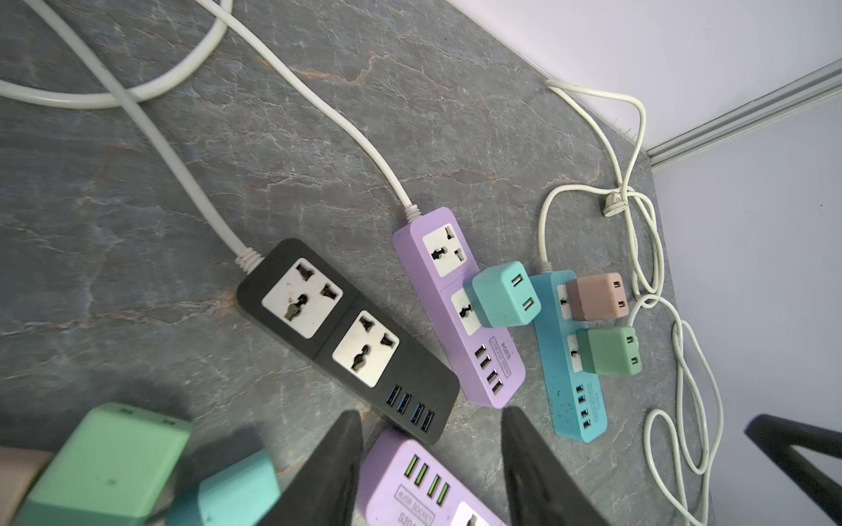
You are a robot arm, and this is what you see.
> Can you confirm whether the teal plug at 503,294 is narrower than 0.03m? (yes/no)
no
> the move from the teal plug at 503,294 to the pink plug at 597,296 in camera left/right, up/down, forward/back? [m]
right 0.113m, then down 0.011m, then forward 0.082m
